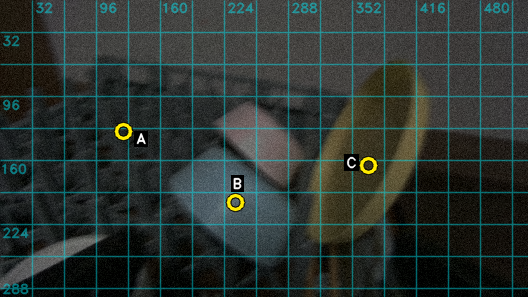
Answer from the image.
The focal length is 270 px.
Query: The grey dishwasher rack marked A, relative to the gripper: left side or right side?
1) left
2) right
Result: 1)
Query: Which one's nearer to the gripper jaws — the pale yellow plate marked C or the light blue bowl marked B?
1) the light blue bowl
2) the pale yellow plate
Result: 1)
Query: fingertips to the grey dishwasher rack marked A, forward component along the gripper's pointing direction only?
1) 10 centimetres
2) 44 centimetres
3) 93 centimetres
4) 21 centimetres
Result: 4)
